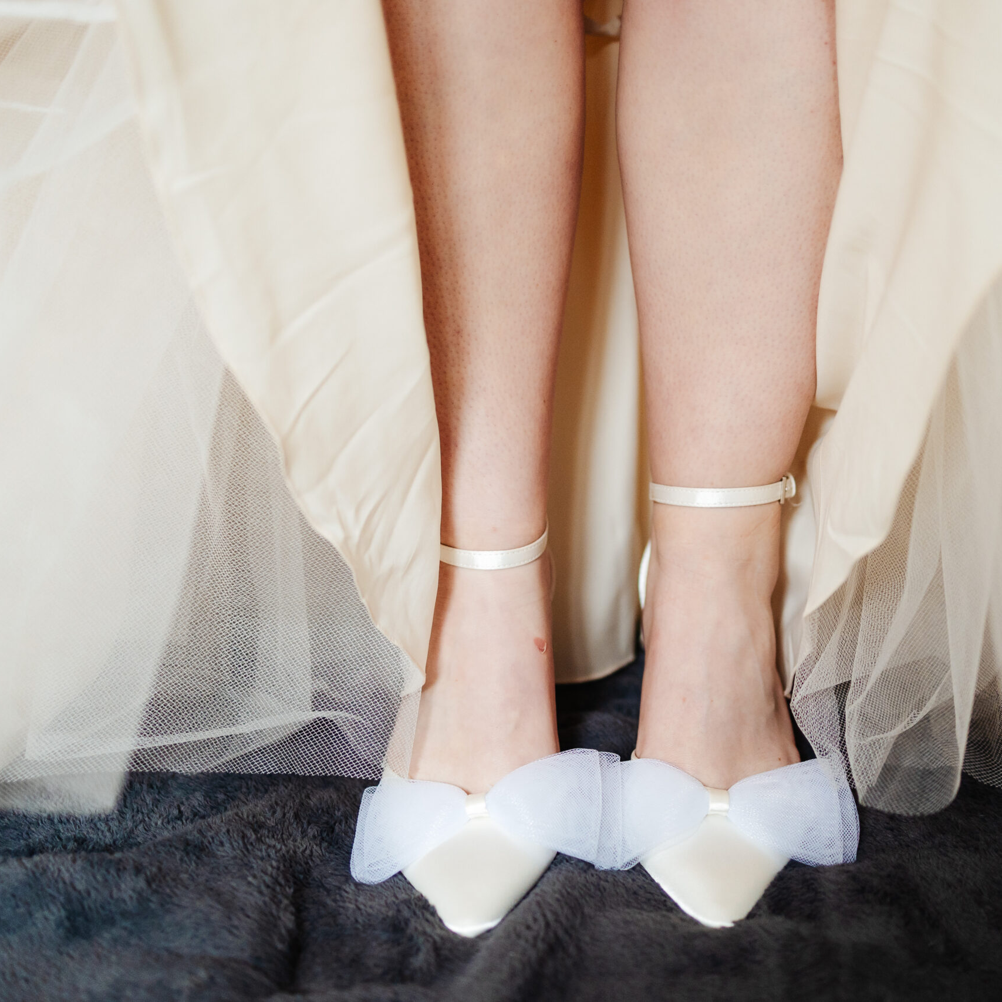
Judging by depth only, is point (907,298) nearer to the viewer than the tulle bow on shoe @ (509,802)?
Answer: yep
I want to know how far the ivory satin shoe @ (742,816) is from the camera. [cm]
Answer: around 47.0 centimetres
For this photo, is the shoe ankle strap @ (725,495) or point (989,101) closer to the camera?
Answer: point (989,101)
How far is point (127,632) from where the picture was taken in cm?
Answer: around 43.6 centimetres
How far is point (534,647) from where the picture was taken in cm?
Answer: around 51.2 centimetres
